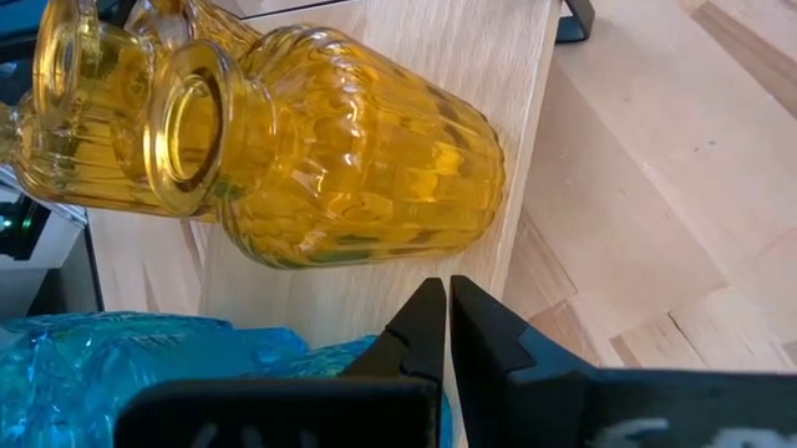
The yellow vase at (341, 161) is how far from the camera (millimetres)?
~81 millimetres

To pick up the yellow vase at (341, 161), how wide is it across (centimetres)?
~5.3 centimetres

